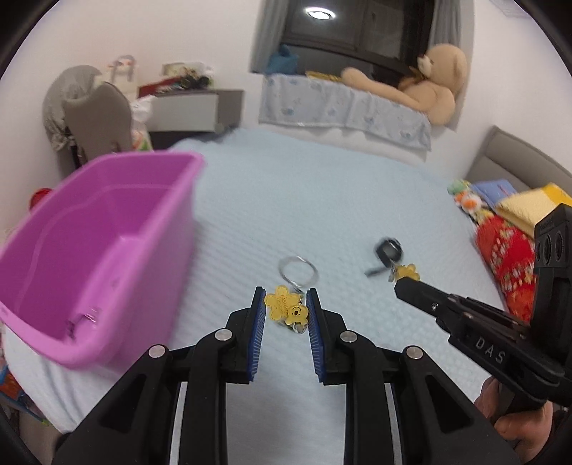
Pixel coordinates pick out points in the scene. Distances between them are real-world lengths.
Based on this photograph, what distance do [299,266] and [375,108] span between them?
123.0cm

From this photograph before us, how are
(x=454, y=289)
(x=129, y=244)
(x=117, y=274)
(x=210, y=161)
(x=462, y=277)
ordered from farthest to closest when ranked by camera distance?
(x=210, y=161), (x=462, y=277), (x=454, y=289), (x=129, y=244), (x=117, y=274)

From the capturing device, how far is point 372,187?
2.697 ft

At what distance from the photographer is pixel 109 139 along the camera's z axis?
599mm

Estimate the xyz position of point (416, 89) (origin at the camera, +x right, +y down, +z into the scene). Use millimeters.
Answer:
(935, -1078, 1088)

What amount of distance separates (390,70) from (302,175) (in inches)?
67.98

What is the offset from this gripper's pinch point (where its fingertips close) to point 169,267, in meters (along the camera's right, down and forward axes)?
(-0.148, 0.001, 0.118)

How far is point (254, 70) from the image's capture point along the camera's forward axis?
106.6cm

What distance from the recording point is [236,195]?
597mm

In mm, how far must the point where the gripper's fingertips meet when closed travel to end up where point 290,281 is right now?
267

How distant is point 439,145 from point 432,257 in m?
1.196

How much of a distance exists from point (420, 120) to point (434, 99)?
0.212 meters

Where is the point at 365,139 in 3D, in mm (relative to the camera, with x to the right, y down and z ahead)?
(511, -647, 1253)

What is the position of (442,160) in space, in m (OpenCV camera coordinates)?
(1.168, -0.589, 1.259)

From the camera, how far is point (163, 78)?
1007 millimetres

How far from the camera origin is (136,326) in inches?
6.04

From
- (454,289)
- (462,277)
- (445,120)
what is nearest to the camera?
(454,289)

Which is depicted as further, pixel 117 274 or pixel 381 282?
pixel 381 282

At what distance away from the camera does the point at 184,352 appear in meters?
0.072

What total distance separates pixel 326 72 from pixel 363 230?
174.2 centimetres

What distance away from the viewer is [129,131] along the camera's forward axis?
60.6cm

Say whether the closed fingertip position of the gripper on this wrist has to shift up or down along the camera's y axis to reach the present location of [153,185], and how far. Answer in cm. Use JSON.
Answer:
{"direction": "up", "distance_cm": 13.7}

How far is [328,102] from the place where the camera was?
44.16 inches

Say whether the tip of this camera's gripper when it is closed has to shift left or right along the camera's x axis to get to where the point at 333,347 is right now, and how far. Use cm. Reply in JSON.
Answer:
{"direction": "right", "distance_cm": 1.8}

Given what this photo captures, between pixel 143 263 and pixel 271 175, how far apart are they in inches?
25.20

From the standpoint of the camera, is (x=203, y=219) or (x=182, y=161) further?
(x=203, y=219)

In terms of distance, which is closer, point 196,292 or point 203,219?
point 196,292
